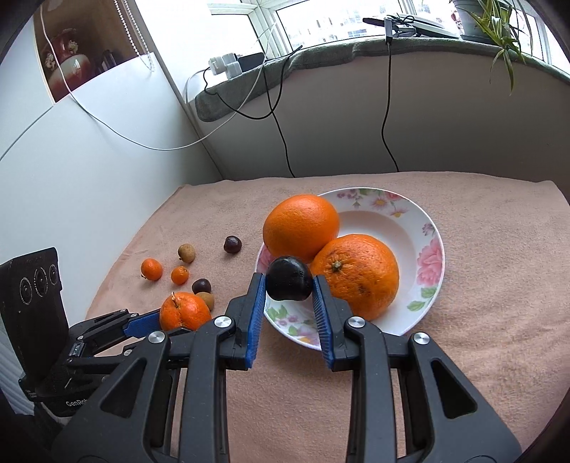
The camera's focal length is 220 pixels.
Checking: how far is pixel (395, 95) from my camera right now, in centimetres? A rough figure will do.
Around 31 centimetres
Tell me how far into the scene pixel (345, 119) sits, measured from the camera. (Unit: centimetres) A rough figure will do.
Around 38 centimetres
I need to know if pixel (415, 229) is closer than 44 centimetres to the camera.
Yes
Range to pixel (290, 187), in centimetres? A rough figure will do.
Around 35 centimetres
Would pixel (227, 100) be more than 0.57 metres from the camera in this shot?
No
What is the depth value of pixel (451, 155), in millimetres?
Around 333 millimetres
